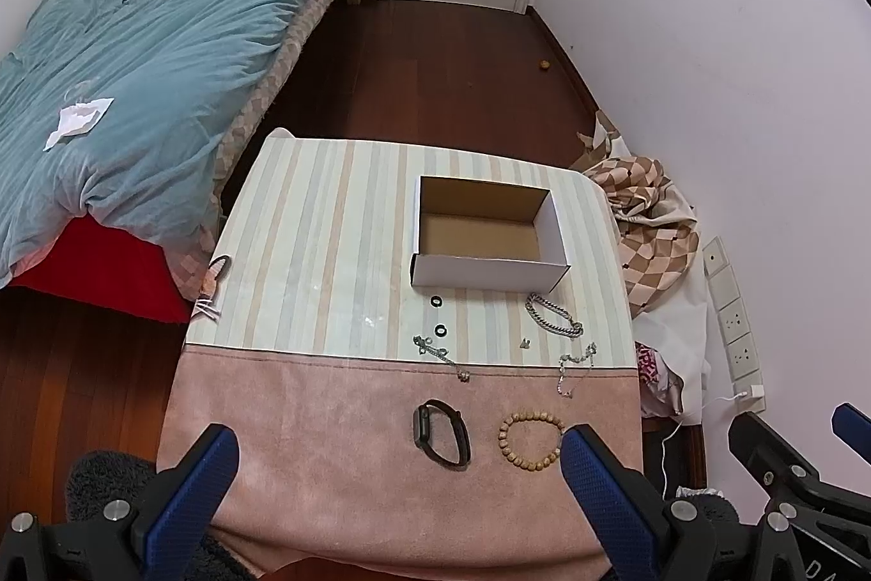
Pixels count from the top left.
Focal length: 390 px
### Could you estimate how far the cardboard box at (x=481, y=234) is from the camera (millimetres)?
509 mm

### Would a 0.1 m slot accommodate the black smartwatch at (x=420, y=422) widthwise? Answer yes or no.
yes

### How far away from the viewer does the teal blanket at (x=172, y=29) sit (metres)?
0.575 m

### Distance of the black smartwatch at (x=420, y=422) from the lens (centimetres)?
40.1 cm

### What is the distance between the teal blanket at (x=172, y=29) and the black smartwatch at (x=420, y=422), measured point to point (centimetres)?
90.2 cm

